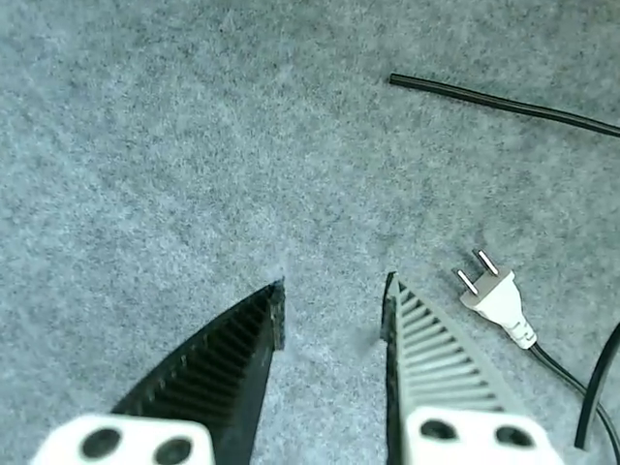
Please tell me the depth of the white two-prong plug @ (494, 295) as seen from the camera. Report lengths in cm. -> around 19 cm
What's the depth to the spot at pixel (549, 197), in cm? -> around 19 cm
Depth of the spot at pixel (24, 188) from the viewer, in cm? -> around 18 cm
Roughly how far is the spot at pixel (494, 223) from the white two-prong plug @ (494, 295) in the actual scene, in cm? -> around 3 cm
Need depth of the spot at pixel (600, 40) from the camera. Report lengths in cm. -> around 18 cm
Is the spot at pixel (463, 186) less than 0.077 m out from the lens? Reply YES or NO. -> NO
